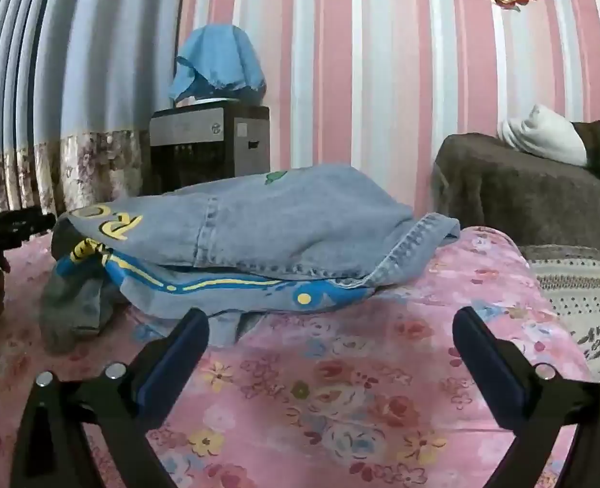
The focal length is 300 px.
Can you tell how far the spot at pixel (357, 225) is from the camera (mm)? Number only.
279
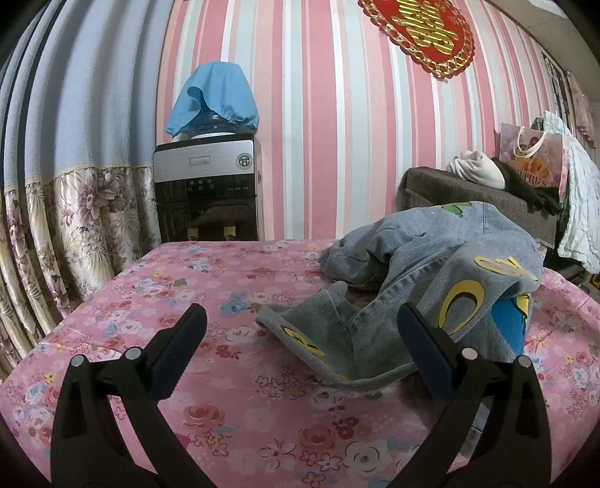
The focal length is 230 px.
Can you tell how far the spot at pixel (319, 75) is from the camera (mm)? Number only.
849
